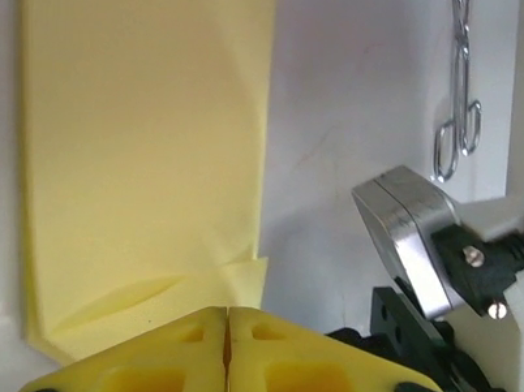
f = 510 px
1. If the gripper were to line up with the paper at 141,130, would it shift left or right?
A. left
B. right
A.
2. How far into the scene is the paper at 141,130, counting from the camera?
A. 0.15 m
B. 0.07 m
A.
